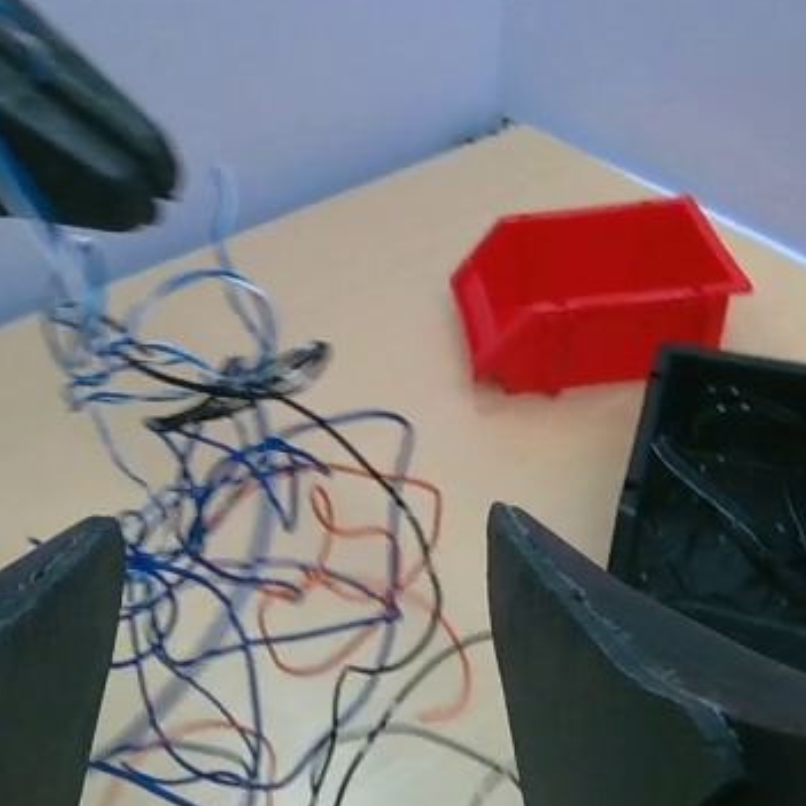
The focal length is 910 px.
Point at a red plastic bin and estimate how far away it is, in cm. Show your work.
Position in the image: (589, 304)
Opposite edges: (459, 314), (743, 273)
Size in the image = sqrt((743 - 459)^2 + (314 - 273)^2) = 287 px
Actual size ≈ 19.0 cm
Depth = focal length * actual size / size in the image = 910 * 19.0 / 287 = 60.2 cm
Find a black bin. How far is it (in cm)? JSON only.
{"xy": [752, 527], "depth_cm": 50.5}
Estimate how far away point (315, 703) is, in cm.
47.6
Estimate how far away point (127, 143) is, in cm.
14.6
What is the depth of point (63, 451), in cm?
64.5
